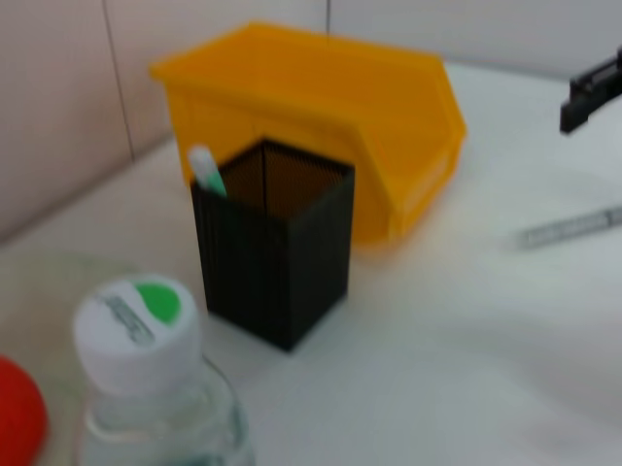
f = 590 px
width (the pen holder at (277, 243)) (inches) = 3.8
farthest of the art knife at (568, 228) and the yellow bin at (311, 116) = art knife
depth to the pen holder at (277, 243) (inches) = 12.8
